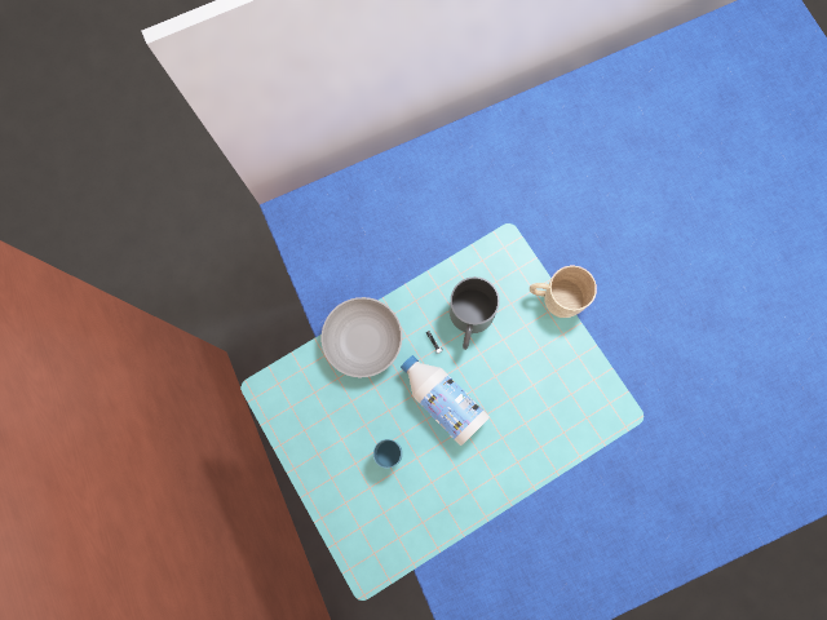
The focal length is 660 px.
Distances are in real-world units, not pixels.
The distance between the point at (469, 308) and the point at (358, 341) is 20.2 centimetres.
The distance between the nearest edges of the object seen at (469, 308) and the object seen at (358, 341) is 8.7 centimetres.
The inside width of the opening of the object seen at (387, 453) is 4.3 centimetres.
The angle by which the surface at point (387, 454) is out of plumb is 89°.
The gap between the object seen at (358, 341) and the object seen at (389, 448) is 10.6 centimetres.
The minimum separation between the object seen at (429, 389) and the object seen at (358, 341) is 1.5 centimetres.
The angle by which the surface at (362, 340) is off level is 0°.
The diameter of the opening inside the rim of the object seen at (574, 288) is 7.1 centimetres.
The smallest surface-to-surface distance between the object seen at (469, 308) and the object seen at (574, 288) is 5.8 centimetres.
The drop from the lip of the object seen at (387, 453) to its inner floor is 4.9 centimetres.
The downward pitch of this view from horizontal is 78°.
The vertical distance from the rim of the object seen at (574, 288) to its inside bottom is 7.5 centimetres.
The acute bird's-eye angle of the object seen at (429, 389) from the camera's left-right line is 46°.
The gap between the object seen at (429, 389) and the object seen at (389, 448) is 7.1 centimetres.
